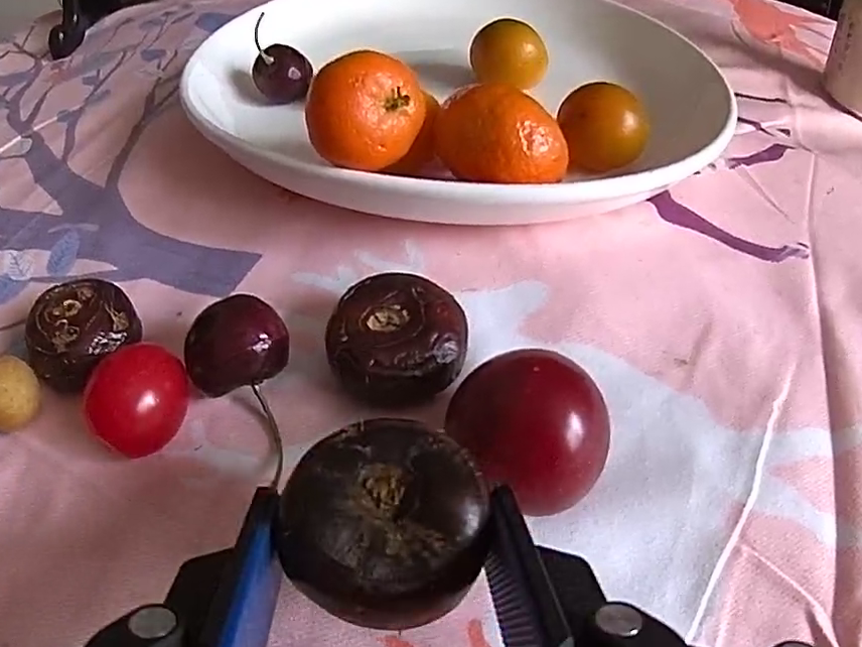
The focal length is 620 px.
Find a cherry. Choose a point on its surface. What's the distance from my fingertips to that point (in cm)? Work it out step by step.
Where the fingertips would meet: pixel (393, 518), depth ≈ 12.9 cm
Cherry: pixel (237, 346), depth ≈ 16.4 cm
Ahead = object depth - fingertip depth = 16.4 - 12.9 = 3.5 cm
Right of the fingertips ≈ -4.2 cm
Down from the fingertips ≈ -3.7 cm
Straight-line distance = sqrt(ahead^2 + right^2 + down^2) = sqrt(3.5^2 + (-4.2)^2 + (-3.7)^2) = 6.6 cm
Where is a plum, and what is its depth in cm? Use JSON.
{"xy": [529, 431], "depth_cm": 13.2}
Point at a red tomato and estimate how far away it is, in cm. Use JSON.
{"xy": [136, 399], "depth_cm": 15.4}
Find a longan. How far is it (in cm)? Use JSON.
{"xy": [5, 394], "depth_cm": 16.3}
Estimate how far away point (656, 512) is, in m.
0.145
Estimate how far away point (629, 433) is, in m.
0.162
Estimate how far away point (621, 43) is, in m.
0.297
